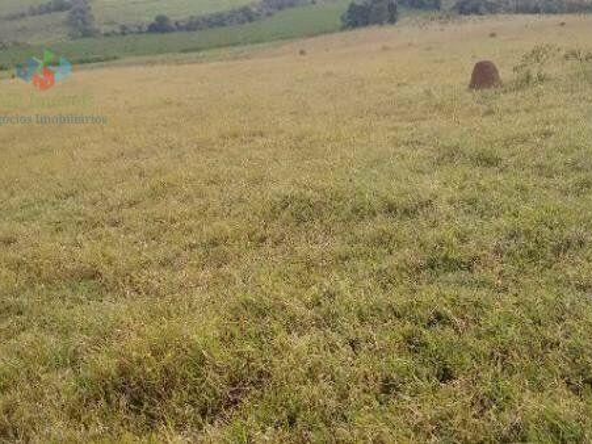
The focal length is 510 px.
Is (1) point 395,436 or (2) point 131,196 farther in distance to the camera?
(2) point 131,196

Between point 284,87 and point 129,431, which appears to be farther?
point 284,87

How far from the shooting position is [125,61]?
69.0m

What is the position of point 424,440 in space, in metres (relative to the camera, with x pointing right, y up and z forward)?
(1.05, -1.79, 4.17)

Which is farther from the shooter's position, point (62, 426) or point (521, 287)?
point (521, 287)

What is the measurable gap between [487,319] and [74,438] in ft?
13.7

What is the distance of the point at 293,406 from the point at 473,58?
28159 mm

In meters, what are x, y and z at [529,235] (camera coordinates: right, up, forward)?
(3.25, -0.19, 7.04)

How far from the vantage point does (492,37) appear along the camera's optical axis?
4176cm

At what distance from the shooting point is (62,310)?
6.83 metres

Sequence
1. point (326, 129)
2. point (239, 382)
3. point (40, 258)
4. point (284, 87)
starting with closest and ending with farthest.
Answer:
point (239, 382)
point (40, 258)
point (326, 129)
point (284, 87)

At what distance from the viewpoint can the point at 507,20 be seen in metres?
61.0

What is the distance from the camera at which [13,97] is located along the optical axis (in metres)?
35.3

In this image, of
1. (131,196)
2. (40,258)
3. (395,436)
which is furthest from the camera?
(131,196)

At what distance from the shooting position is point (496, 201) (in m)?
8.22

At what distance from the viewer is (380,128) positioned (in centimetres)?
1474

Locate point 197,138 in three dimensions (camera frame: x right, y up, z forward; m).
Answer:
(-3.18, 2.70, 16.67)

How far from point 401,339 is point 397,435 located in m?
1.27

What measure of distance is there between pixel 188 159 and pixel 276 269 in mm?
7779

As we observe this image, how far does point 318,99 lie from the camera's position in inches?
857

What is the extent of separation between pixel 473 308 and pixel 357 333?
1.32 metres

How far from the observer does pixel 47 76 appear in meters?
48.7

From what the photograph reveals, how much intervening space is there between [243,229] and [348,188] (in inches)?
83.9
